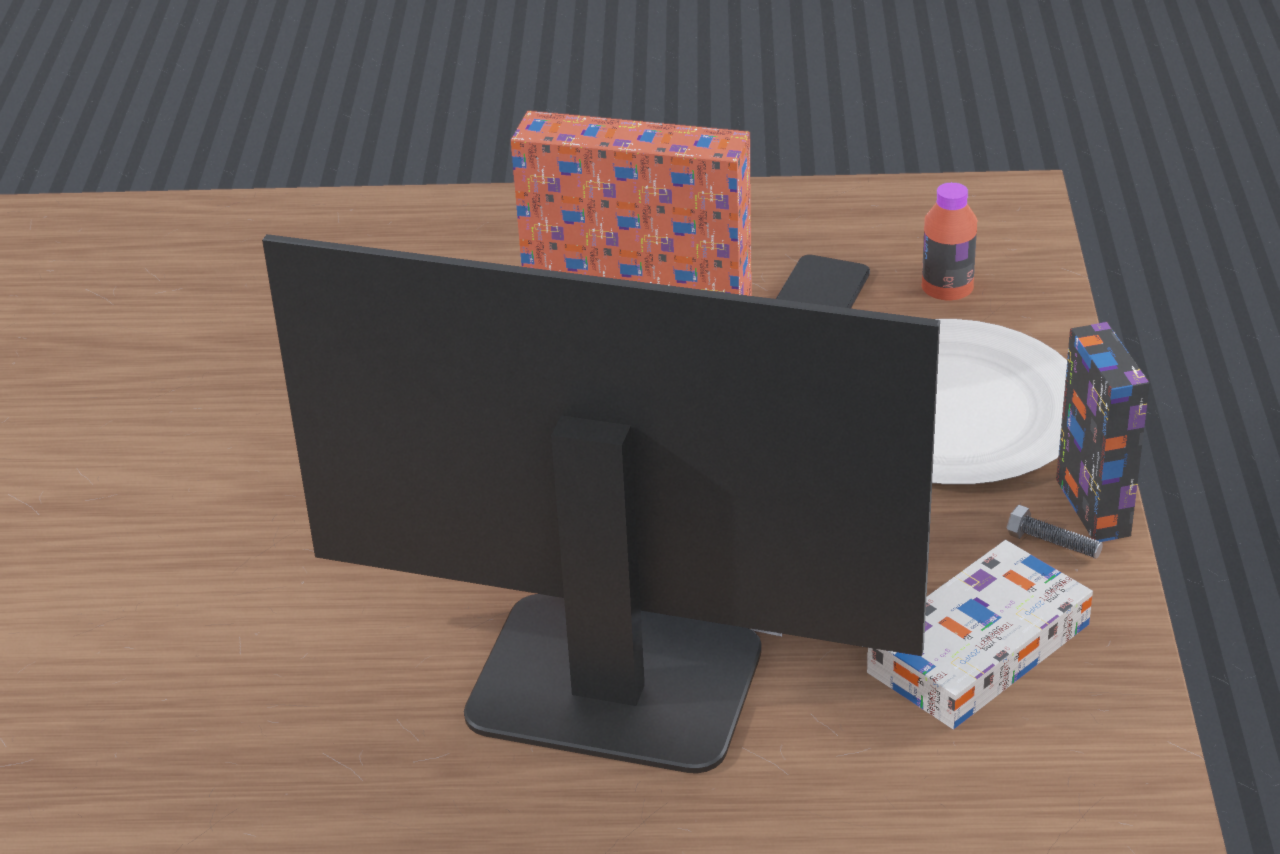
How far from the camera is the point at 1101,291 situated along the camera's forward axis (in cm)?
352.8

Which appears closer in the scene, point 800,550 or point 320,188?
point 800,550

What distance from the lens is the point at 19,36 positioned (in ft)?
14.22

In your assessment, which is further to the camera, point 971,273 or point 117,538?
point 971,273

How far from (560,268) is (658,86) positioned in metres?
2.05

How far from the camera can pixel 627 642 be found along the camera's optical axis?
5.968ft

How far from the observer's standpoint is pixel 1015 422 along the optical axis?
7.043 ft

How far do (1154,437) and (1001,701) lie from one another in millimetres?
1456

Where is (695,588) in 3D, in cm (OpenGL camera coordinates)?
(4.4, -12.7, -180.0)

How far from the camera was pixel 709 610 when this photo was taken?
1.81 meters

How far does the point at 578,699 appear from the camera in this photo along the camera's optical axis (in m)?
1.87

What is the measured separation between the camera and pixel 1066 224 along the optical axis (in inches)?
95.22

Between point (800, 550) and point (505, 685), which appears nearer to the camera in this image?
point (800, 550)

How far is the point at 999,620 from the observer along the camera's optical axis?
188.1 centimetres

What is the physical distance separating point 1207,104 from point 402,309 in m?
2.58

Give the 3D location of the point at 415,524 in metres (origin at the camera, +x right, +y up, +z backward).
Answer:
(-0.181, -0.079, -1.843)

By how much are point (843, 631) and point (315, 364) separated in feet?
1.51
